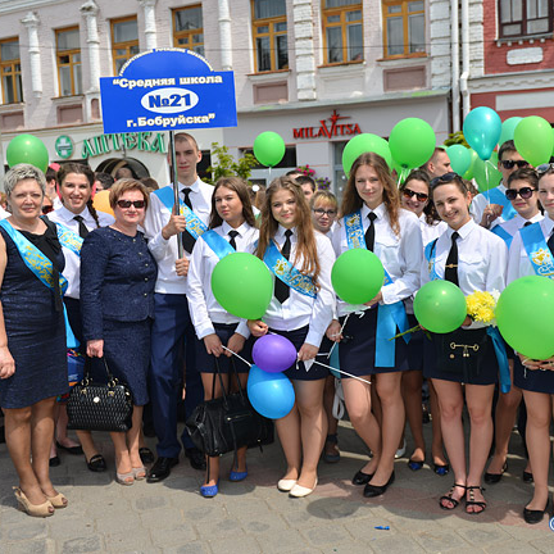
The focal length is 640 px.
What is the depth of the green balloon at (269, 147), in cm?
569.9
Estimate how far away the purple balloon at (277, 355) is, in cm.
346.3
